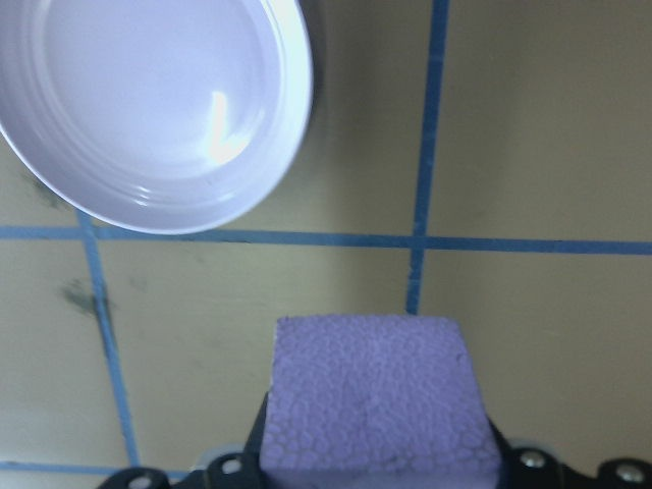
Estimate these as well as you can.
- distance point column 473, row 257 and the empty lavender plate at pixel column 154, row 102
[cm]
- ~24.2 cm.
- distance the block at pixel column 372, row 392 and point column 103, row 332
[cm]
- ~32.0 cm.
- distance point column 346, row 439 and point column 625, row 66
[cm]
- ~29.4 cm.
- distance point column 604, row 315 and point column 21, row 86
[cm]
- ~43.3 cm.
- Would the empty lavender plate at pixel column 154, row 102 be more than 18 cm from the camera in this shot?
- Yes.
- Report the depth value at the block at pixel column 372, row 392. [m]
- ~0.125 m.
